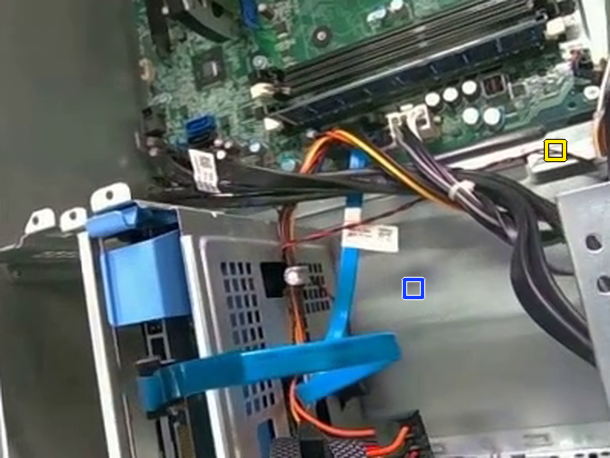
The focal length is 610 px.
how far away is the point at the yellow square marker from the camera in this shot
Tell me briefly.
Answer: 29.0 centimetres, roughly.
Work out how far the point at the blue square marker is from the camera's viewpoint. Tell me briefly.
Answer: Depth: 32.9 centimetres.
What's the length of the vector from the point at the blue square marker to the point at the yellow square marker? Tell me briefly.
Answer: 9.9 centimetres
